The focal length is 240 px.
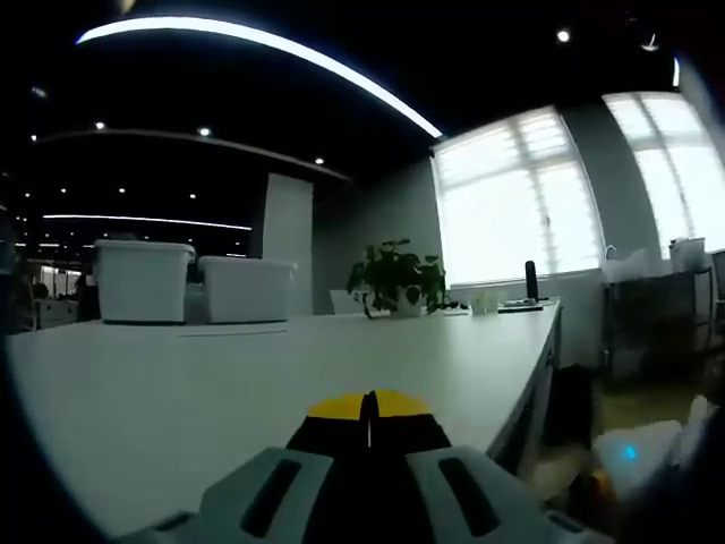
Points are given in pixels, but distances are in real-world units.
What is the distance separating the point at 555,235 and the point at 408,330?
2008 mm

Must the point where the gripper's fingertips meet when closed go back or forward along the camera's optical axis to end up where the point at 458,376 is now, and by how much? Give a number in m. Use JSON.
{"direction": "forward", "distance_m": 0.071}

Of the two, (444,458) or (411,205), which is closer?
(444,458)

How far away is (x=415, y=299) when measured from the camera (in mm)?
892

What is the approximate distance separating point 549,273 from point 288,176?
3.560 metres

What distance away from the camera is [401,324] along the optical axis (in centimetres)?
68.7

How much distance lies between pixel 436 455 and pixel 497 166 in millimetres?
2703

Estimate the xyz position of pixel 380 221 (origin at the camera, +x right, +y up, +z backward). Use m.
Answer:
(0.150, 0.762, -3.292)

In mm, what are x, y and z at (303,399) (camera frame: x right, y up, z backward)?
(-52, -98, -167)

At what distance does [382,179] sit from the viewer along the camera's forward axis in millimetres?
3294

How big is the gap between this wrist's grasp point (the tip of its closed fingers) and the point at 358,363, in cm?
16.8

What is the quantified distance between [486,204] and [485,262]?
607mm

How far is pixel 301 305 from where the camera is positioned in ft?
10.218

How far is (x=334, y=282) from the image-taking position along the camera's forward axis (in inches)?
153.97

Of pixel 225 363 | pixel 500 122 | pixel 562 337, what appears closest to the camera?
pixel 225 363

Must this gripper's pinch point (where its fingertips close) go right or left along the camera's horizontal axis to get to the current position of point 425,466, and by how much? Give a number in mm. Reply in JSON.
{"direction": "right", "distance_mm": 19}

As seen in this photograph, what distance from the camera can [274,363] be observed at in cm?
27.7

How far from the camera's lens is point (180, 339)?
15.13 inches

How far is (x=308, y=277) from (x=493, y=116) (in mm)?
3193

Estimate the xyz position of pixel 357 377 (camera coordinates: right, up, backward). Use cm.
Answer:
(-1.2, -10.1, -22.3)

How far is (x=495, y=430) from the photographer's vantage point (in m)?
0.094

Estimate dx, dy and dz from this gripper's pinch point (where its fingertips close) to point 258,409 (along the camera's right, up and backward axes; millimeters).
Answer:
(-77, -46, -15)

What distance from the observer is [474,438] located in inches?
3.61

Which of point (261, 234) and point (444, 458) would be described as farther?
point (261, 234)

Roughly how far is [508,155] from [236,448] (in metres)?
2.773

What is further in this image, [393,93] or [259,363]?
[393,93]

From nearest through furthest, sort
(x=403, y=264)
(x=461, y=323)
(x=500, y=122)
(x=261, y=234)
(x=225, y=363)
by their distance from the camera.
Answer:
(x=225, y=363) → (x=461, y=323) → (x=403, y=264) → (x=500, y=122) → (x=261, y=234)
